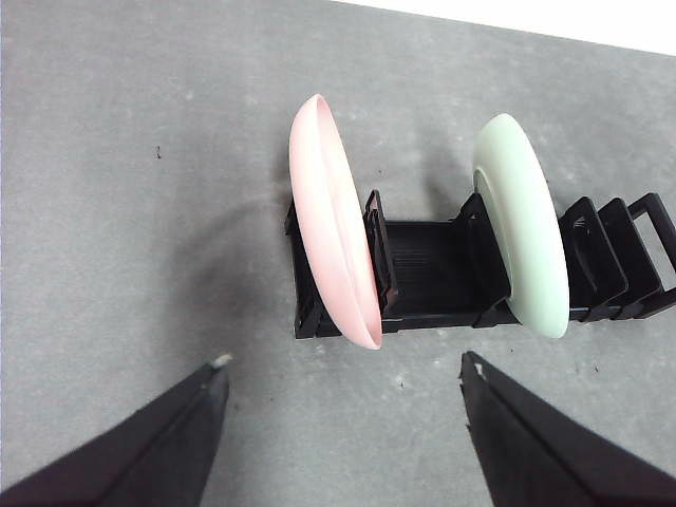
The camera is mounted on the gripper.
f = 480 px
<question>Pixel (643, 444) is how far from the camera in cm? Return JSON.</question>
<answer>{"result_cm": 46.7}</answer>
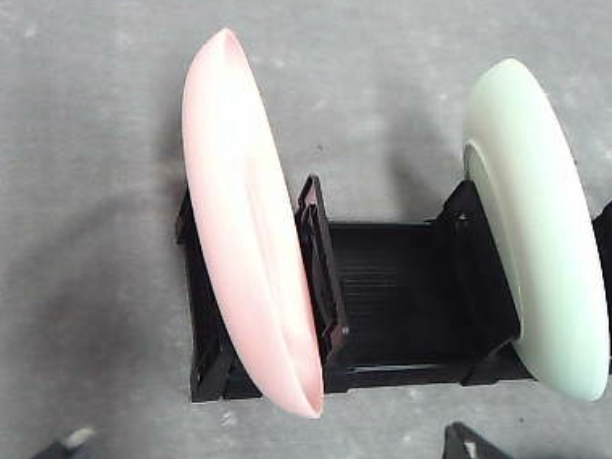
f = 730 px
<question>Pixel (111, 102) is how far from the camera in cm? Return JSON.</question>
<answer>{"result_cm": 51.4}</answer>
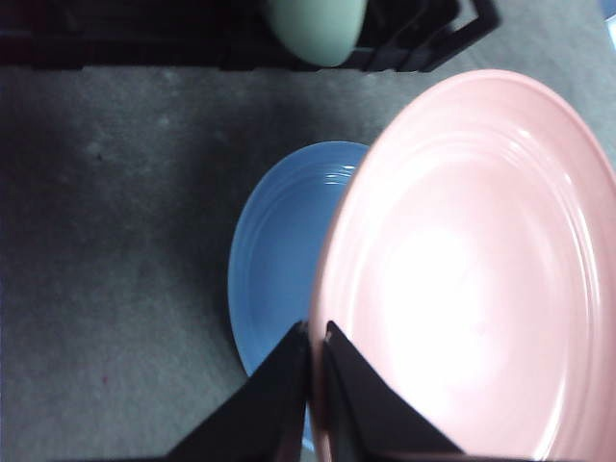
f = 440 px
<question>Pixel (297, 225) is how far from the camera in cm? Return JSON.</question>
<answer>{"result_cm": 28.4}</answer>
